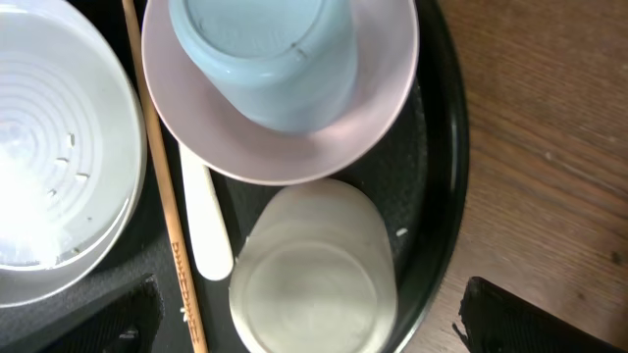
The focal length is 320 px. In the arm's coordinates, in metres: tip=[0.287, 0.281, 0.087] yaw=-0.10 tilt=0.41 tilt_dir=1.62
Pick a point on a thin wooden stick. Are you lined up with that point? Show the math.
Thin wooden stick: pixel (153, 128)
Spot straight below the gripper: (311, 287)
Gap right in the image ≈ -0.097 m
Gap up in the image ≈ 0.059 m
Image right, in the arm's axes = (cos(yaw), sin(yaw)) = (cos(-0.10), sin(-0.10)) = (0.995, -0.100)
Image up, in the arm's axes = (-sin(yaw), cos(yaw)) = (0.100, 0.995)
Move = gap right · image right + gap up · image up = -0.097 · (0.995, -0.100) + 0.059 · (0.100, 0.995) = (-0.091, 0.068) m
Goal = tip + move = (0.287, 0.281) + (-0.091, 0.068) = (0.196, 0.349) m
Distance to move = √((-0.091)² + 0.068²) = 0.114 m
Lined up (within 0.02 m)? 0.114 ≥ 0.02, so no
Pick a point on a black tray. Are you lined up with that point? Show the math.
Black tray: pixel (408, 175)
Spot straight below the gripper: (311, 287)
Gap right in the image ≈ 0.050 m
Gap up in the image ≈ 0.033 m
Image right, in the arm's axes = (cos(yaw), sin(yaw)) = (cos(-0.10), sin(-0.10)) = (0.995, -0.100)
Image up, in the arm's axes = (-sin(yaw), cos(yaw)) = (0.100, 0.995)
Move = gap right · image right + gap up · image up = 0.050 · (0.995, -0.100) + 0.033 · (0.100, 0.995) = (0.053, 0.028) m
Goal = tip + move = (0.287, 0.281) + (0.053, 0.028) = (0.340, 0.309) m
Distance to move = √(0.053² + 0.028²) = 0.060 m
Lined up (within 0.02 m)? 0.060 ≥ 0.02, so no
